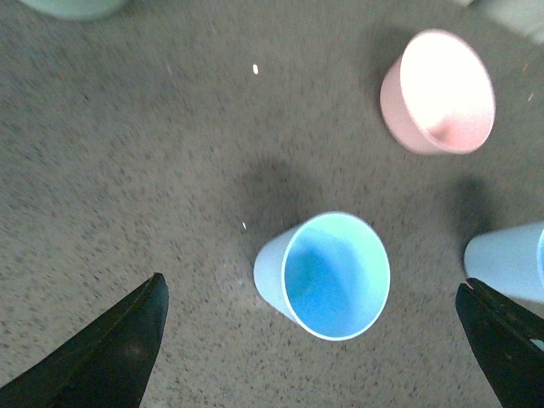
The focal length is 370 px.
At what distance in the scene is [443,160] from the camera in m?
0.380

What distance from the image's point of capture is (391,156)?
1.169 ft

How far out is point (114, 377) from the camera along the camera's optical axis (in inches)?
2.89

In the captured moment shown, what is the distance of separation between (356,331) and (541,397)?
0.141 meters

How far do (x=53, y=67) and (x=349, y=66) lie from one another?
0.256m

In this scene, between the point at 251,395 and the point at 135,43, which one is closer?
the point at 251,395

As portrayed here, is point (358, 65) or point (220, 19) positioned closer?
point (220, 19)

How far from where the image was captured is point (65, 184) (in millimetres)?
246

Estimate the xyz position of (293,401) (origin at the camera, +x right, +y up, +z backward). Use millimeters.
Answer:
(17, -151, -273)

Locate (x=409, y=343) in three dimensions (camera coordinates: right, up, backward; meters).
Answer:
(0.124, -0.126, -0.320)

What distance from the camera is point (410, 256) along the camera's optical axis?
340 millimetres

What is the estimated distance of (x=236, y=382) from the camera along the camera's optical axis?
261 millimetres

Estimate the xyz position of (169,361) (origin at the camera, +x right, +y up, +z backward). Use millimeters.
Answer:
(-70, -109, -248)

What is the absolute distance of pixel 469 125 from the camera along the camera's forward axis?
1.167 feet

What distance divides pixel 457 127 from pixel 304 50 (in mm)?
171

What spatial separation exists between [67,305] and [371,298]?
0.637 feet

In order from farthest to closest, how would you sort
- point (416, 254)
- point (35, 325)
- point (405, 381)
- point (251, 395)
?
point (416, 254) → point (405, 381) → point (251, 395) → point (35, 325)

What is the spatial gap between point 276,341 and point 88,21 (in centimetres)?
27.9

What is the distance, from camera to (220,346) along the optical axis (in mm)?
262

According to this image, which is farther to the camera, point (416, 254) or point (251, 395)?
point (416, 254)

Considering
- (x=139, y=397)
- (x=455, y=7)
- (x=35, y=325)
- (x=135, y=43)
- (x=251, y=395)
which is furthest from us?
(x=455, y=7)

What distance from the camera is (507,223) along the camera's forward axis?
15.64 inches

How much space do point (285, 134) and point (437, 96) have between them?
17.6 cm
